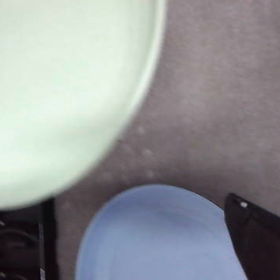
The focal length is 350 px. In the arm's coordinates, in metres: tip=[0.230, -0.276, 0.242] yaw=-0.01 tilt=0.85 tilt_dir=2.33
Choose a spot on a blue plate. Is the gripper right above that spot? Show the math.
Blue plate: at (162, 260)
Going straight down, the gripper lands at: (109, 220)
Error right in the image ≈ 0.033 m
Error up in the image ≈ -0.008 m
Image right, in the arm's axes = (cos(yaw), sin(yaw)) = (cos(-0.01), sin(-0.01)) = (1.000, -0.010)
Image up, in the arm's axes = (-sin(yaw), cos(yaw)) = (0.010, 1.000)
Move = error right × image right + error up × image up = 0.033 × (1.000, -0.010) + (-0.008) × (0.010, 1.000) = (0.033, -0.008) m
Target = tip + move = (0.230, -0.276) + (0.033, -0.008) = (0.263, -0.284) m
Distance to move = √(0.033² + (-0.008)²) = 0.034 m
Lined up (within 0.02 m)? 0.034 ≥ 0.02, so no
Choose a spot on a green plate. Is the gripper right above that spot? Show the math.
Green plate: at (23, 65)
Going straight down, the gripper lands at: (109, 220)
Error right in the image ≈ -0.107 m
Error up in the image ≈ 0.102 m
Image right, in the arm's axes = (cos(yaw), sin(yaw)) = (cos(-0.01), sin(-0.01)) = (1.000, -0.010)
Image up, in the arm's axes = (-sin(yaw), cos(yaw)) = (0.010, 1.000)
Move = error right × image right + error up × image up = -0.107 × (1.000, -0.010) + 0.102 × (0.010, 1.000) = (-0.106, 0.103) m
Target = tip + move = (0.230, -0.276) + (-0.106, 0.103) = (0.124, -0.173) m
Distance to move = √((-0.106)² + 0.103²) = 0.148 m
Lined up (within 0.02 m)? 0.148 ≥ 0.02, so no
